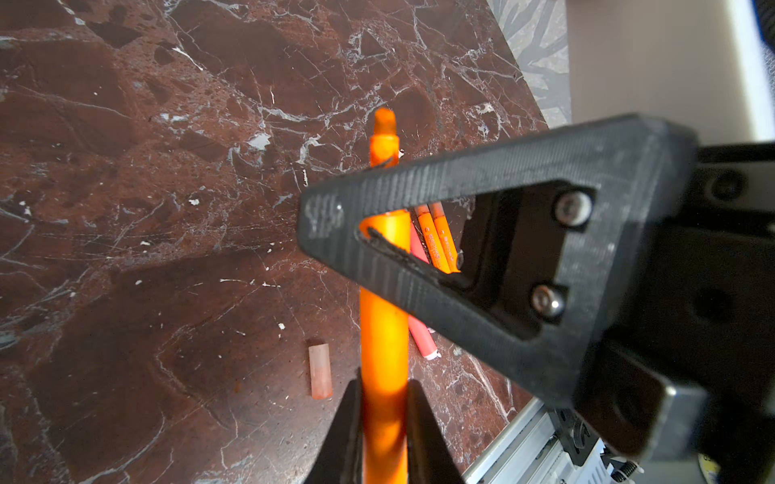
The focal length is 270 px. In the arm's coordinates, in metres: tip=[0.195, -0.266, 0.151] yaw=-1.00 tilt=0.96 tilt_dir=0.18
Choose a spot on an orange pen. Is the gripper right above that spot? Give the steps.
Orange pen: at (384, 335)
Spot straight below the gripper: (384, 397)
Error right in the picture ~ -0.010 m
Error up in the picture ~ 0.017 m
Picture right, in the arm's axes = (cos(yaw), sin(yaw)) = (cos(-1.00), sin(-1.00)) = (0.540, -0.841)
Picture up, in the arm's axes = (-sin(yaw), cos(yaw)) = (0.841, 0.540)
Move = error right * picture right + error up * picture up = -0.010 * (0.540, -0.841) + 0.017 * (0.841, 0.540) = (0.009, 0.018) m
New position = tip + move = (0.195, -0.266) + (0.009, 0.018) = (0.204, -0.248) m
Length of the move = sqrt(0.009**2 + 0.018**2) = 0.02012 m
Lined up (within 0.02 m)? 0.02012 >= 0.02, so no
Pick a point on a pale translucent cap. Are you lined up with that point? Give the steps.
Pale translucent cap: at (321, 372)
Spot straight below the gripper: (384, 397)
Error right in the picture ~ 0.016 m (measured in the arm's xy plane; from this camera angle, the point appears left of the landing spot)
Error up in the picture ~ 0.004 m
Picture right, in the arm's axes = (cos(yaw), sin(yaw)) = (cos(-1.00), sin(-1.00)) = (0.540, -0.841)
Picture up, in the arm's axes = (-sin(yaw), cos(yaw)) = (0.841, 0.540)
Move = error right * picture right + error up * picture up = 0.016 * (0.540, -0.841) + 0.004 * (0.841, 0.540) = (0.012, -0.011) m
New position = tip + move = (0.195, -0.266) + (0.012, -0.011) = (0.207, -0.277) m
Length of the move = sqrt(0.012**2 + (-0.011)**2) = 0.016 m
Lined up (within 0.02 m)? 0.016 < 0.02, so yes
